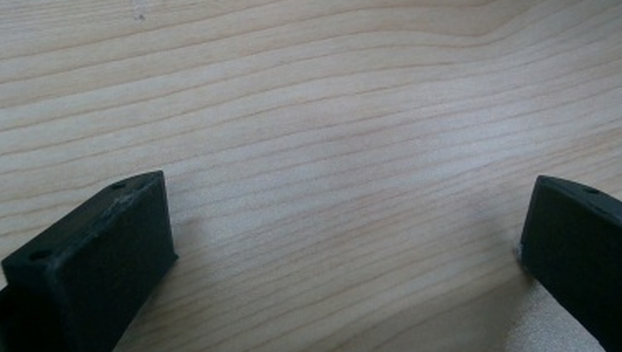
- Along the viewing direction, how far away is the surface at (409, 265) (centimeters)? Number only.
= 9.4
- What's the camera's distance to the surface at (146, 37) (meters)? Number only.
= 0.126
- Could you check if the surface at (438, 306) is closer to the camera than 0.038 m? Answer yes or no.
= no
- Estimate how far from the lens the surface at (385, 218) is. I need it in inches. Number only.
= 3.9
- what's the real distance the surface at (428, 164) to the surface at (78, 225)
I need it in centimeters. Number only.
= 8.8
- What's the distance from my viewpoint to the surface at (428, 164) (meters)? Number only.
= 0.106
